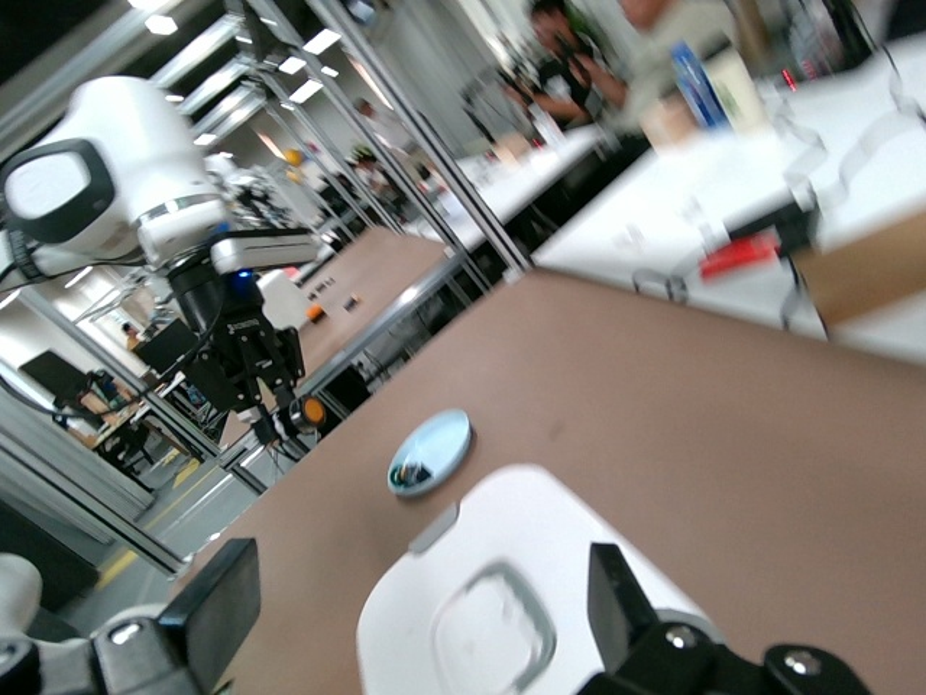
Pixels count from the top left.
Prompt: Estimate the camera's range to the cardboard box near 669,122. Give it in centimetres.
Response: 138.7 centimeters

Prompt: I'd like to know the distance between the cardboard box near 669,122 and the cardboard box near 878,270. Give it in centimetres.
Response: 91.8 centimeters

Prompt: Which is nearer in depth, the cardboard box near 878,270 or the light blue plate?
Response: the cardboard box

